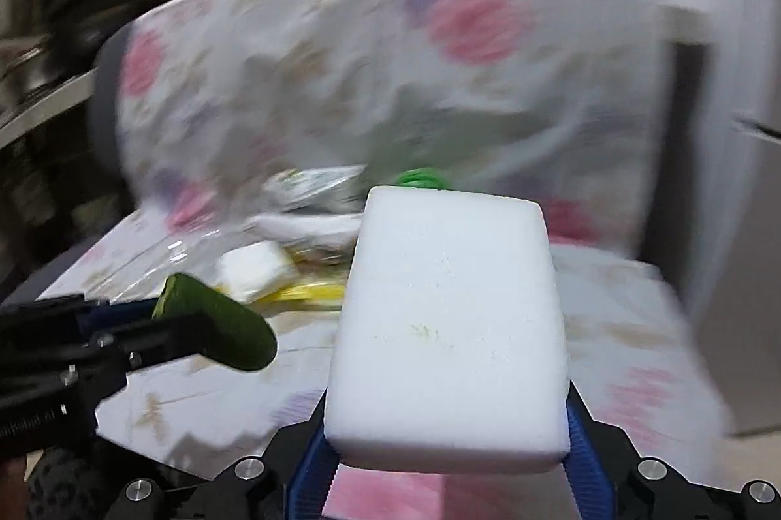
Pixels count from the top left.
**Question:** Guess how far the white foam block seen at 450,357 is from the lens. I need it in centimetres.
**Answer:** 10.9

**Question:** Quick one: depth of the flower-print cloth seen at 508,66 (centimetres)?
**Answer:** 37.4

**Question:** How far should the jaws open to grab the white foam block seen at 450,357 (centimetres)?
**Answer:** 6.6

